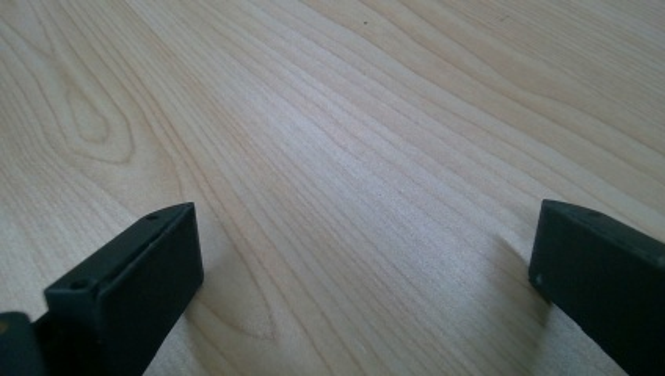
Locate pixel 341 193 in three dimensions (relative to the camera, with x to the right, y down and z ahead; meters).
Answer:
(0.004, 0.002, 0.142)

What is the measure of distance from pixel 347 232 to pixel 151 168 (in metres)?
0.090

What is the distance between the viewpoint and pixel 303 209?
0.456ft

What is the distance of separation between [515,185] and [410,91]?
6.4cm

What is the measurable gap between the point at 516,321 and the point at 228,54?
17.7cm

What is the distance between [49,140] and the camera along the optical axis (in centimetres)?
15.6

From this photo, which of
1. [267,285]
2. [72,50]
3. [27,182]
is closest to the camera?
[267,285]

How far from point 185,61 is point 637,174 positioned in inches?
8.50

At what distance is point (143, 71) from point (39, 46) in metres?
0.064

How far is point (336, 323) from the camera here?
0.120 m

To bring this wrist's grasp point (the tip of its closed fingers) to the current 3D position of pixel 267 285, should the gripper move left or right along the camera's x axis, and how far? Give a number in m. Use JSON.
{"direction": "left", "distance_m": 0.033}

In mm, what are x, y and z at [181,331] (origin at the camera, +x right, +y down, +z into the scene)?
(-46, 44, 104)

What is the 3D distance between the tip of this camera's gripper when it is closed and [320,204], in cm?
3.0

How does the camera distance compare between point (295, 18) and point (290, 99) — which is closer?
point (290, 99)

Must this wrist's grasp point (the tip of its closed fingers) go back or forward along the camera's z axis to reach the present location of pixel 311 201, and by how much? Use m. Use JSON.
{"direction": "forward", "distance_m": 0.028}

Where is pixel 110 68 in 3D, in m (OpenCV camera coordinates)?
(-0.114, -0.062, 0.174)

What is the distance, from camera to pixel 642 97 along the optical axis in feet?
0.528

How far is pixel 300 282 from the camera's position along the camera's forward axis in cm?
12.7

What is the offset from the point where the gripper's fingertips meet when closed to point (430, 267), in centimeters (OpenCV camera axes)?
(2.8, 2.3, 1.6)

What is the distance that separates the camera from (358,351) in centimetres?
11.7

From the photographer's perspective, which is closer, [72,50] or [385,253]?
[385,253]

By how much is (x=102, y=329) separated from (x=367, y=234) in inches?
3.68

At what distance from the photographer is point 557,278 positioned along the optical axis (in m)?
0.087

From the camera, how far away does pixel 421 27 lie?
7.24 inches

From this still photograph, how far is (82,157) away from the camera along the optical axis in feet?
0.497

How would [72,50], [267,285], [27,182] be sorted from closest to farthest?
[267,285] → [27,182] → [72,50]

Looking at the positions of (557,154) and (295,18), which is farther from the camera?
(295,18)
